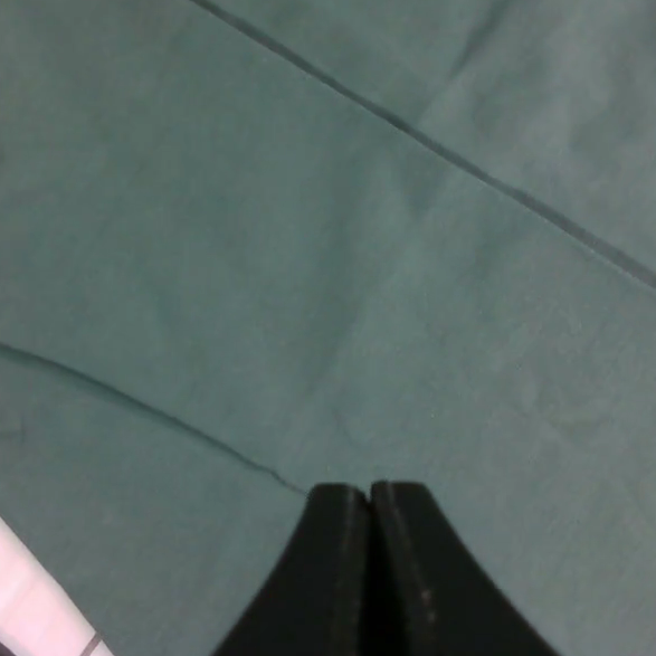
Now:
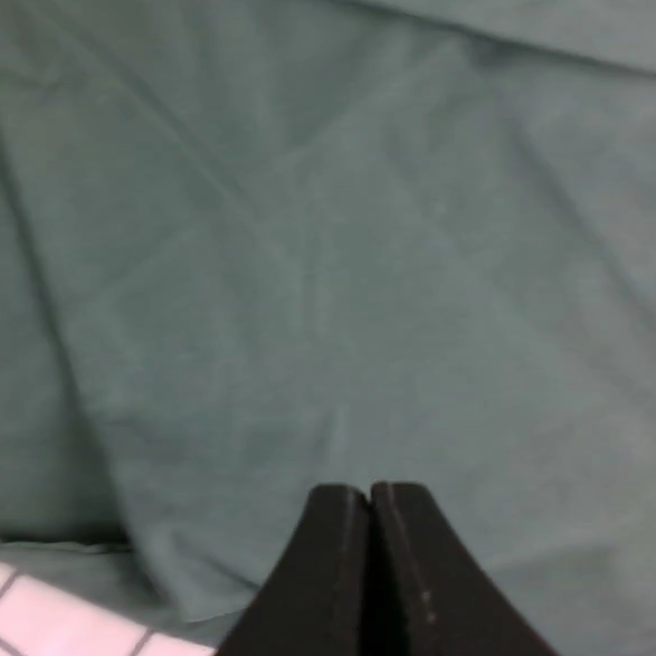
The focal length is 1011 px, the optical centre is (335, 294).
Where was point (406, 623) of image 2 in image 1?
on the gripper
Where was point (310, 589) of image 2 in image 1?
on the gripper
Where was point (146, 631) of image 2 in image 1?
hidden
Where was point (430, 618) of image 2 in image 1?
on the gripper
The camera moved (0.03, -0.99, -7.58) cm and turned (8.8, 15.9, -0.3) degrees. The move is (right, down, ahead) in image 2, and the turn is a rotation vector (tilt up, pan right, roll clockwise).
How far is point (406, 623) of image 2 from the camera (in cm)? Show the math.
Same point in image 1: it moves with the camera, so can't triangulate
Estimated depth: about 8.5 cm
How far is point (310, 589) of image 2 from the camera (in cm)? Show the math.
Same point in image 1: it moves with the camera, so can't triangulate
Estimated depth: about 9.0 cm
